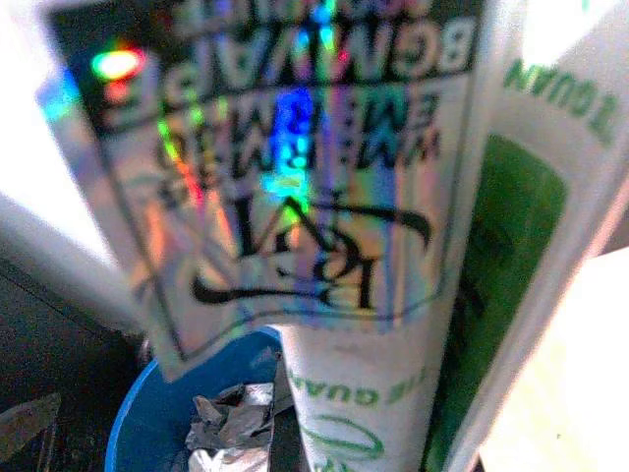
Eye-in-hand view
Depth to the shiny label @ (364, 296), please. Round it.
Around 3 inches.

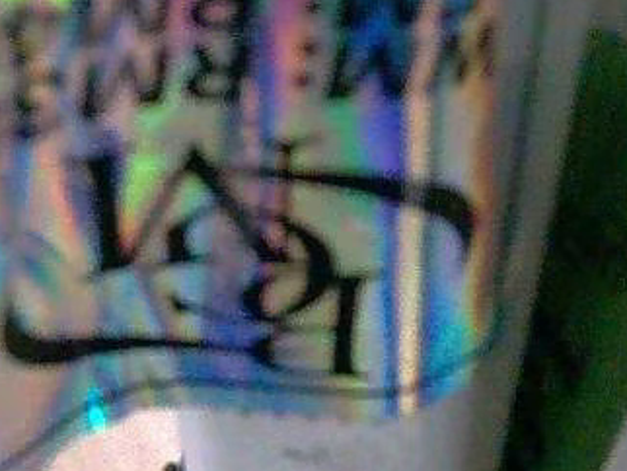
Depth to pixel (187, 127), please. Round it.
Around 2 inches.

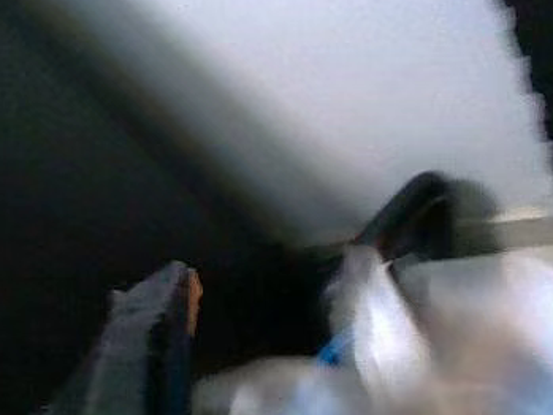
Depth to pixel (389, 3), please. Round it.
Around 20 inches.

